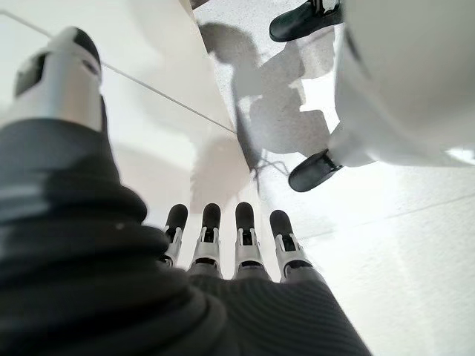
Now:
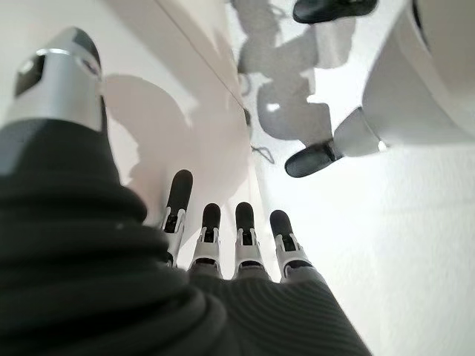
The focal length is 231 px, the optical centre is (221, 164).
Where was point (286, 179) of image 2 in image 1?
[291, 193]
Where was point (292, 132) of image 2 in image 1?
[289, 145]
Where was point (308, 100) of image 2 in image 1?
[301, 110]
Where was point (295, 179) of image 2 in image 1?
[300, 193]
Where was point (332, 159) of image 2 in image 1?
[335, 168]
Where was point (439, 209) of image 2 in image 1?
[459, 201]
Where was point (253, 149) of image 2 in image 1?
[253, 167]
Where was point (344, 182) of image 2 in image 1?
[353, 187]
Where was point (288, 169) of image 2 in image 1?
[292, 183]
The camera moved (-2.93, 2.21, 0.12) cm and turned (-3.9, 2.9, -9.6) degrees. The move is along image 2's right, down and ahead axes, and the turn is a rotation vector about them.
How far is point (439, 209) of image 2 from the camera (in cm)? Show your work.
In image 1: (459, 201)
Lens distortion: too large to triangulate
Estimated depth ≈ 52.9 cm
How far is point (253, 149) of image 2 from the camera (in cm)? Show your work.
In image 1: (253, 167)
Lens distortion: small
Corrected for the turn = (253, 167) rotated by (3.9, -2.9, 9.6) degrees = (242, 156)
Parallax in x = 242 - 253 = -11 px
Pixels from centre = 242 - 221 = 21 px
Depth = (focal length * move right - pixels from centre * move ahead) / parallax = (231 * (-2.93) - 21 * 0.12) / (-11) = (-676.83 - 2.52) / (-11) = -679.35 / (-11) = 61.8 cm
